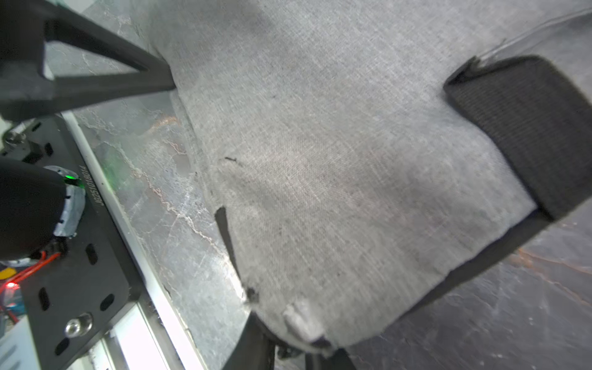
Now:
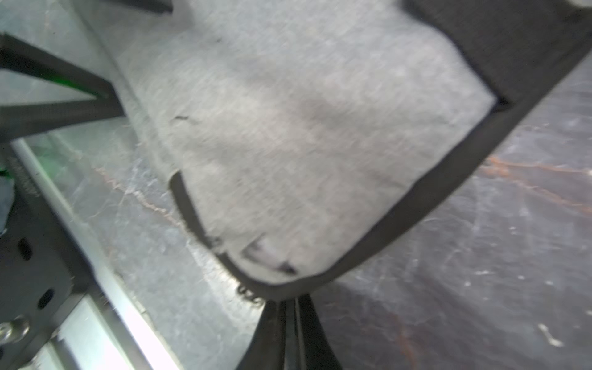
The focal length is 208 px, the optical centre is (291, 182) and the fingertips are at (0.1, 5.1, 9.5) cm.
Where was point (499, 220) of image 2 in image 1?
[519, 309]
